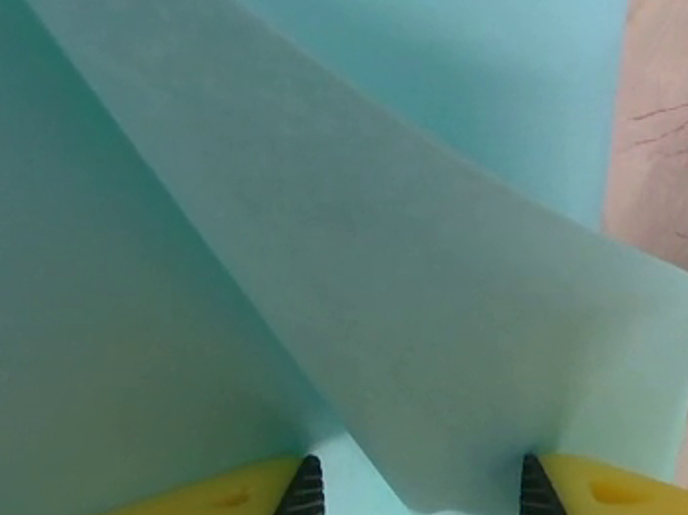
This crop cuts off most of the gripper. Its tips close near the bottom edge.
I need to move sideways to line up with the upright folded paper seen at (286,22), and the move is 1.2 cm to the left.
